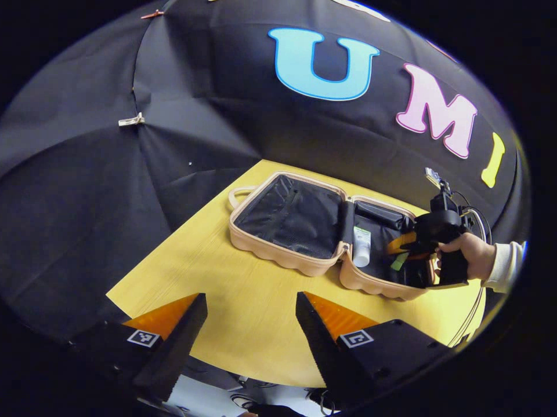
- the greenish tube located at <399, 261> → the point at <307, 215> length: 25.8 cm
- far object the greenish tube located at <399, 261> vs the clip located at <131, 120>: The clip
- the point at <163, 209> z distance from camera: 62.9 cm
